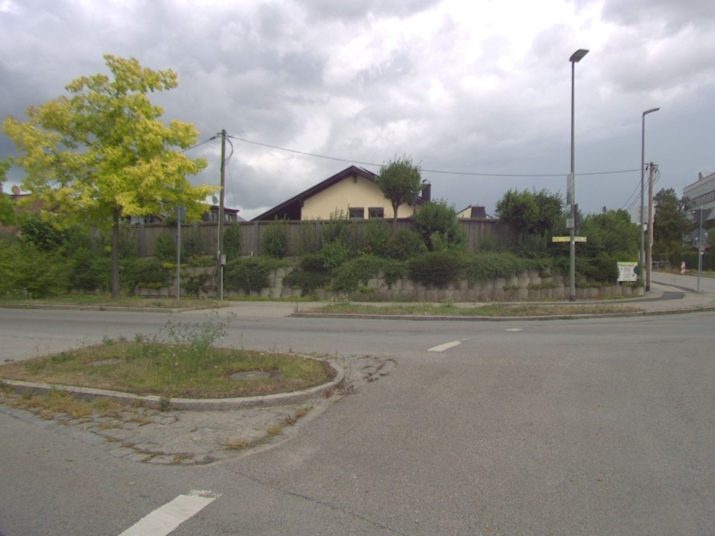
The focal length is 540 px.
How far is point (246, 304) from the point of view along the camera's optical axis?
1735 cm

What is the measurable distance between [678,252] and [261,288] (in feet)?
195

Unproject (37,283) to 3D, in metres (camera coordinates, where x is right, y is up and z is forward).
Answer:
(-9.92, -0.45, 17.74)

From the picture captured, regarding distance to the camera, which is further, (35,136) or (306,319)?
(35,136)

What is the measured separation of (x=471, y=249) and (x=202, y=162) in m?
11.1

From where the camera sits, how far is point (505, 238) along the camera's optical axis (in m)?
22.4

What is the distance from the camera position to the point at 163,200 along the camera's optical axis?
17.3 m

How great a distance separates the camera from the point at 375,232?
70.8 ft

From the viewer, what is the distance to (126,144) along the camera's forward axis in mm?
15667

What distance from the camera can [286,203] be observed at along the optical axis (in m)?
40.7

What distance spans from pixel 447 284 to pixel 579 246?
216 inches

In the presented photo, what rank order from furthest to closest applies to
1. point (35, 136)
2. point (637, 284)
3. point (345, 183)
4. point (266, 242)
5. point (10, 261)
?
point (345, 183)
point (266, 242)
point (637, 284)
point (10, 261)
point (35, 136)

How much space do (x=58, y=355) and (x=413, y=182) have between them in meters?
15.6

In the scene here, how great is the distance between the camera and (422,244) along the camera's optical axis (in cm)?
2015

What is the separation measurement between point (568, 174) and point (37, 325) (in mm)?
15662

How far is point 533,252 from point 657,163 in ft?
24.2

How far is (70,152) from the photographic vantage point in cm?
1605

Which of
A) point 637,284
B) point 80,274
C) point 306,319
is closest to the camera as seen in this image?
point 306,319

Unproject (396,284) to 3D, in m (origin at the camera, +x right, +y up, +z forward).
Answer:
(1.45, -0.59, 19.51)

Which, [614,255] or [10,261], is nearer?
[10,261]

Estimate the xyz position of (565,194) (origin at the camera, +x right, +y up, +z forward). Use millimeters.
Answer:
(7262, 2512, 18099)

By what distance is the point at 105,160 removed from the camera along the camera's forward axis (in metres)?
17.3

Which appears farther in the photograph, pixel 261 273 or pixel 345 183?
pixel 345 183
